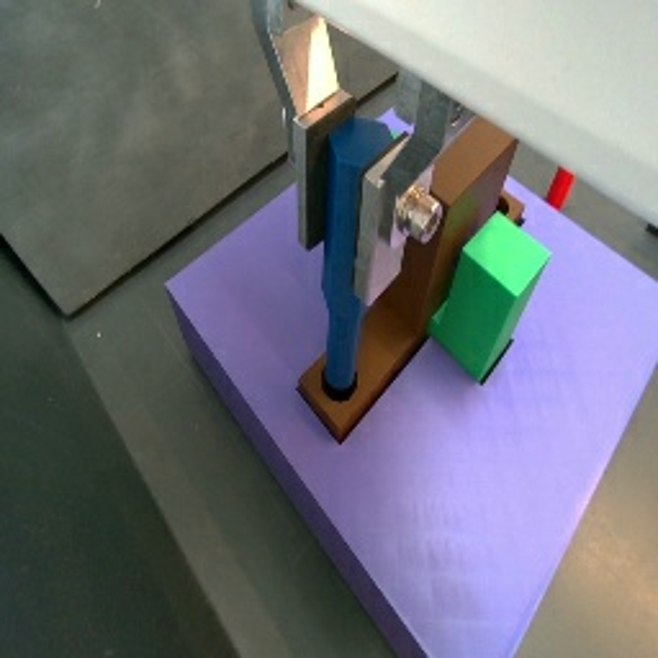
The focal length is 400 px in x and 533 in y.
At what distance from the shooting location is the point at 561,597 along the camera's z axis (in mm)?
220

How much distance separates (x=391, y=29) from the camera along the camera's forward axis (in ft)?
0.25

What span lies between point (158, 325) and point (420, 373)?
0.647ft

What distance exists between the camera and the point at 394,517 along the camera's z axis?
0.613 ft

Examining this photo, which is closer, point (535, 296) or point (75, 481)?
point (75, 481)

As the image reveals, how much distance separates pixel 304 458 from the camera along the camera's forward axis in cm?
20.0

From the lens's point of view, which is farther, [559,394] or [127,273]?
[127,273]

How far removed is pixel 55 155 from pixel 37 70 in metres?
0.04

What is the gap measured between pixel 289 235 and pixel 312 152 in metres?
0.14

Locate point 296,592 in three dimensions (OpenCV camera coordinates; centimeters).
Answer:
(-1.3, 10.8, 22.1)

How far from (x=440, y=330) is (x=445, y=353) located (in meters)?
0.01

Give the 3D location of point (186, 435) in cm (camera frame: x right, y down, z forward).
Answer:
(-8.8, 5.1, 26.3)

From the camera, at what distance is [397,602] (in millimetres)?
171

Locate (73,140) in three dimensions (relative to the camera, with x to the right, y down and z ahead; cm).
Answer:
(-18.4, -10.7, 29.6)

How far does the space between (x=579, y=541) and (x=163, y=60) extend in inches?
15.42

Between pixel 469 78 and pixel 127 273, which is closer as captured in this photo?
pixel 469 78

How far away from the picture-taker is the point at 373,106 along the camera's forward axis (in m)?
0.44

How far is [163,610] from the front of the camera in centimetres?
18.1

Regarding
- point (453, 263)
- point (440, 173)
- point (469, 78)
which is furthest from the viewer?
point (453, 263)

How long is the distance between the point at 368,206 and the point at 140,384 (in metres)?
0.22

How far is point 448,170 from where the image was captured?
175 millimetres

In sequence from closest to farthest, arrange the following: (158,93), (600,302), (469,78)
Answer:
1. (469,78)
2. (600,302)
3. (158,93)

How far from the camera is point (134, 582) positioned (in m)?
0.18
